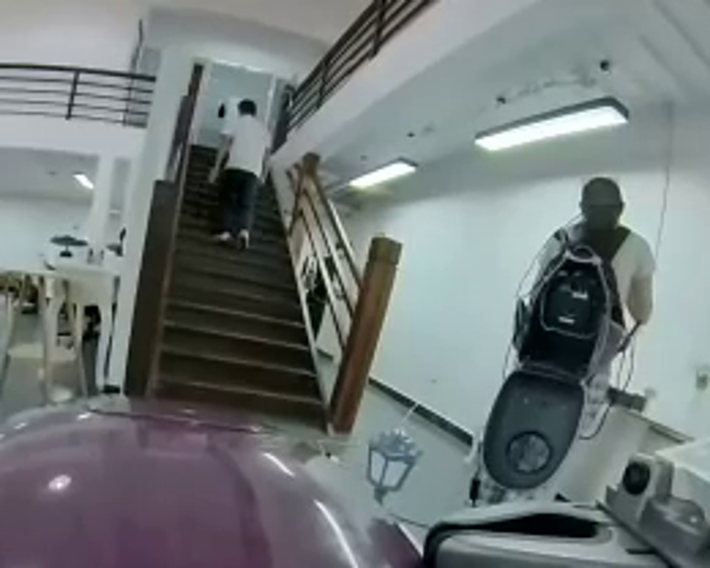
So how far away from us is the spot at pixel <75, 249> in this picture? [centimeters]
Roughly 458 cm from the viewpoint.
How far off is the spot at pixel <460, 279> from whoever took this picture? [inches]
It's about 160 in away.
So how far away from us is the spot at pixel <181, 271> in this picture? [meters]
Roughly 3.45 m from the viewpoint.
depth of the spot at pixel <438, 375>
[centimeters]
The spot at pixel <438, 375> sits about 391 cm away.
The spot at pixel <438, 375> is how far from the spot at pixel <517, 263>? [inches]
47 in
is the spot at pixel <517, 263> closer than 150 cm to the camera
no
